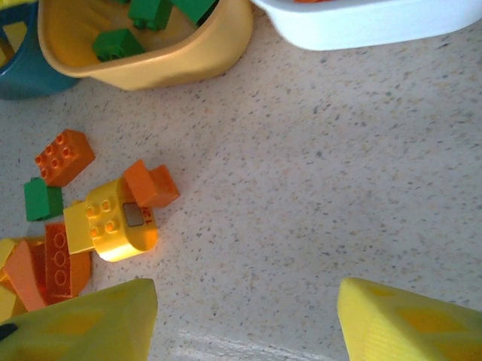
Q1. Estimate the left/right move needed to align the gripper with the orange brick at pixel (64, 158). I need it in centimetres.
A1. 16.4 centimeters left

Q2. Estimate the left/right move needed to align the gripper with the green brick at pixel (44, 203). I need it in centimetres.
A2. 18.9 centimeters left

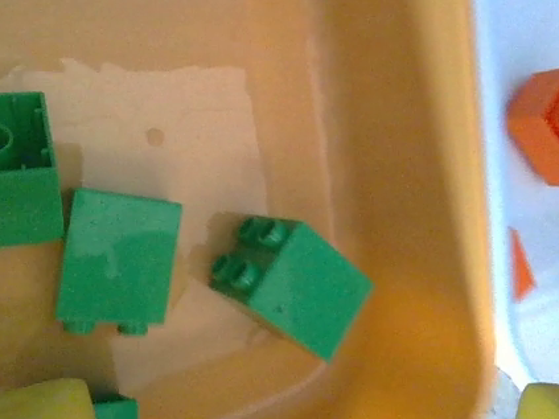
Q3. Estimate the left/right move needed to align the gripper with the orange brick at pixel (555, 127). I need it in centimetres.
A3. 11.2 centimeters right

Q4. Estimate the left/right move needed to align the gripper with the green brick at pixel (286, 272). I need it in centimetres.
A4. 0.6 centimeters left

